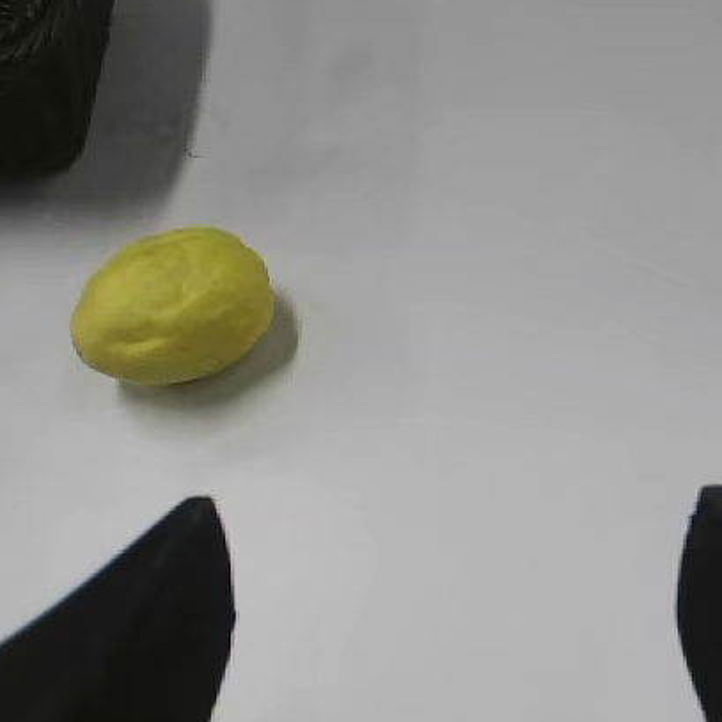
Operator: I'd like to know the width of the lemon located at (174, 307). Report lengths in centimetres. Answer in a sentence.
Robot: The lemon located at (174, 307) measures 8.0cm across.
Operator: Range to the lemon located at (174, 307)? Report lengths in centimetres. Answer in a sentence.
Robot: The lemon located at (174, 307) lies at roughly 34.0cm from the camera.
